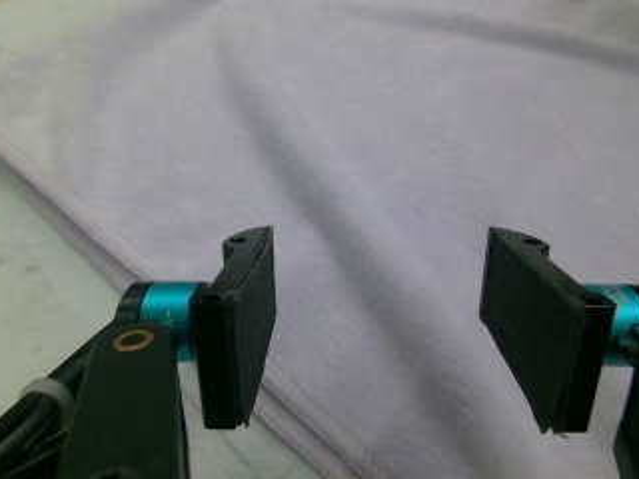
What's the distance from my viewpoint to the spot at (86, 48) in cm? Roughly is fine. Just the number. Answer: 26
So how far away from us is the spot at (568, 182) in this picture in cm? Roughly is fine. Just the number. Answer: 20
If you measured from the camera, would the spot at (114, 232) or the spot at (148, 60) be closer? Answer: spot at (114, 232)
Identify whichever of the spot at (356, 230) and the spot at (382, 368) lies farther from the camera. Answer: spot at (356, 230)
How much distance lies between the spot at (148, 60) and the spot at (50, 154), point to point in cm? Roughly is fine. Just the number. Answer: 8
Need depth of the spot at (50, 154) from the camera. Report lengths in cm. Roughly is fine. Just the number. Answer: 21
